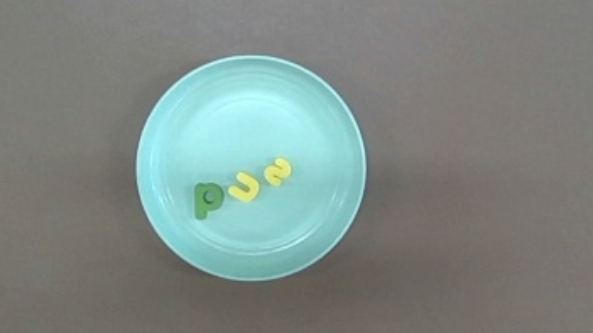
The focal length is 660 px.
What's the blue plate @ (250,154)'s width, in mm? About 198 mm, judging by the image.
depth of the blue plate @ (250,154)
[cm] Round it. Approximately 59 cm.
